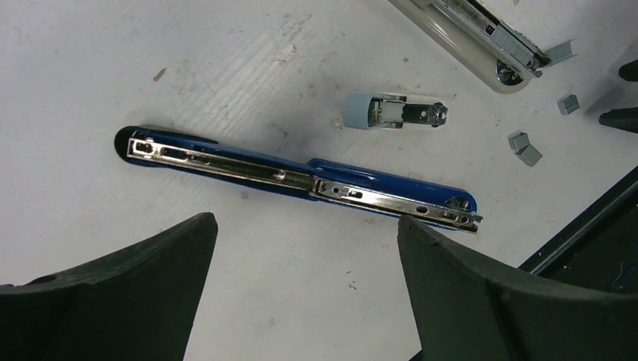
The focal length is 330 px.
[request] What depth would a depth sensor at the camera report for the spot at pixel (377, 181) (inches)? Number only.
[reply] 10.5
[request] How far are the spot at pixel (315, 238) and the spot at pixel (183, 157) from each other (inches)? Number only.
[reply] 5.0
[request] What's the range from the camera to the spot at pixel (183, 157) (inches)? Number only.
[reply] 9.0
